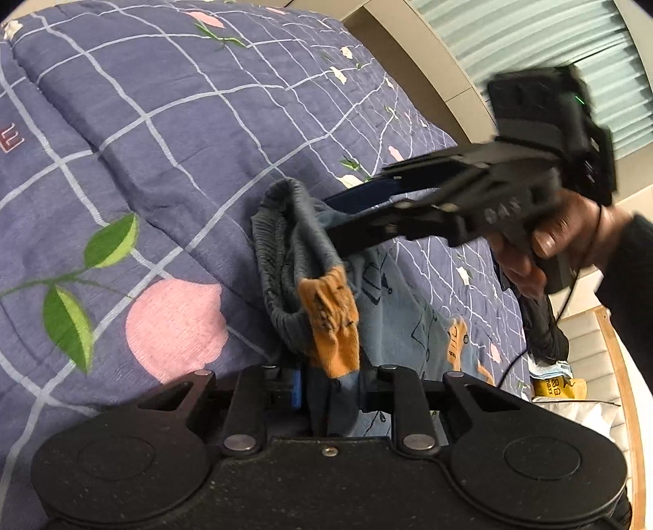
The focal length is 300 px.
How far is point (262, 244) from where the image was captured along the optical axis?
0.493ft

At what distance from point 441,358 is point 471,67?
205.6 centimetres

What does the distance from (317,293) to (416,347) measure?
0.423 feet

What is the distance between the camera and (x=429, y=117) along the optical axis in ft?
4.934

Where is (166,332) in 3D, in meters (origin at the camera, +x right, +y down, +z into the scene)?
(-0.061, 0.019, 0.102)

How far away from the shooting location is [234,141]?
16.8 centimetres

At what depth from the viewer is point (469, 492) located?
4.3 cm

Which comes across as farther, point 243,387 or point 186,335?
point 186,335

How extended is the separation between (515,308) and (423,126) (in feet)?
2.241

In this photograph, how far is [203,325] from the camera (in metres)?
0.115

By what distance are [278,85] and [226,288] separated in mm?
219

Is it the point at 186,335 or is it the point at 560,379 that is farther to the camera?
the point at 560,379

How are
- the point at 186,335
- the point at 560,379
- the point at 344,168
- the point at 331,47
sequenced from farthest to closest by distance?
the point at 560,379 → the point at 331,47 → the point at 344,168 → the point at 186,335

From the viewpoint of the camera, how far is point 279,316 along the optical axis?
0.409 feet

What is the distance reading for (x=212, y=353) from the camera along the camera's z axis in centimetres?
11.3

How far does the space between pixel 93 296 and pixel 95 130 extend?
7.8 centimetres

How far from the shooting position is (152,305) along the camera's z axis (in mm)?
101

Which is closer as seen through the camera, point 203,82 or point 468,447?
point 468,447

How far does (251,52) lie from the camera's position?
0.230m

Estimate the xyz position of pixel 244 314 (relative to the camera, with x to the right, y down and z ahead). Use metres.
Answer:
(-0.039, 0.015, 0.136)

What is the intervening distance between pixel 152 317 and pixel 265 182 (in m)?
0.113

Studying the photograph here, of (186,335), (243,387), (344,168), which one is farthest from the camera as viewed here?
(344,168)

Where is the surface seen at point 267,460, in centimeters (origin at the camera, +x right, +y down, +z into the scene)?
(-1.3, 3.7, 5.5)
